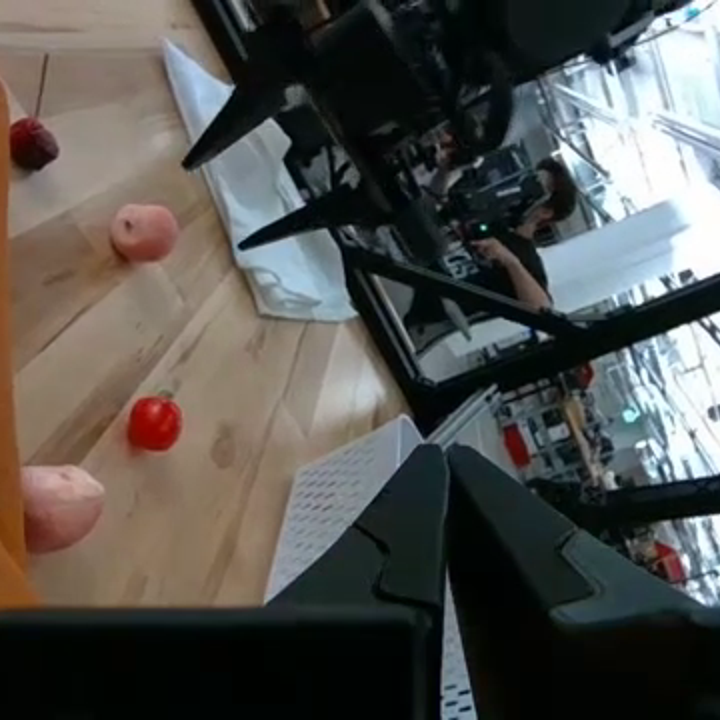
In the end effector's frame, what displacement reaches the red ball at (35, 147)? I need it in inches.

Left: 7.1 inches; up: 1.9 inches; forward: 8.6 inches

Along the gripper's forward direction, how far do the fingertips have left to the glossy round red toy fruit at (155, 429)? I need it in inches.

6.9 inches

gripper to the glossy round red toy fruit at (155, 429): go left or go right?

Left

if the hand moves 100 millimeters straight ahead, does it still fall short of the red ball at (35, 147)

Yes

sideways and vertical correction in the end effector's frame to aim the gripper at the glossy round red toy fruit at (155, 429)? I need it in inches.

Left: 4.9 inches; down: 2.9 inches

